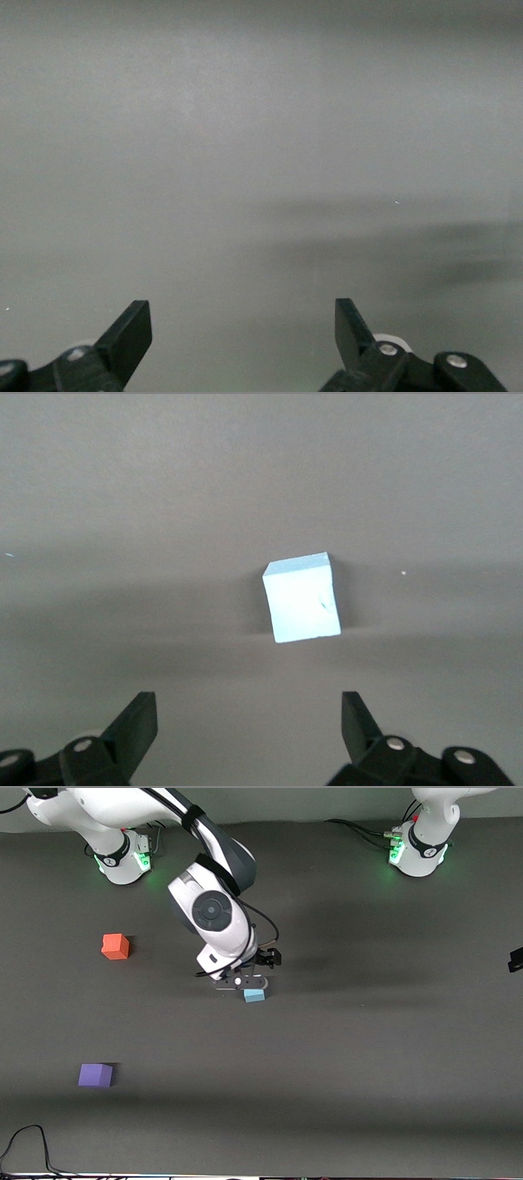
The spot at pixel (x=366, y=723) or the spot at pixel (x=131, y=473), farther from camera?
the spot at pixel (x=131, y=473)
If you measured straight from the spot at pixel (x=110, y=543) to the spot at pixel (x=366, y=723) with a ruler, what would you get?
307mm
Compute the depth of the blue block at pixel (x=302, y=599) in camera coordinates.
268mm
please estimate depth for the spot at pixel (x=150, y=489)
308mm
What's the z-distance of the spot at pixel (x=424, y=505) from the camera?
285mm
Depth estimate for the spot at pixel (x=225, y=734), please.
385mm
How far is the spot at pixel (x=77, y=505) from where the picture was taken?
322mm
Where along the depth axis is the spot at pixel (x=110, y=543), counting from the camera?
329mm
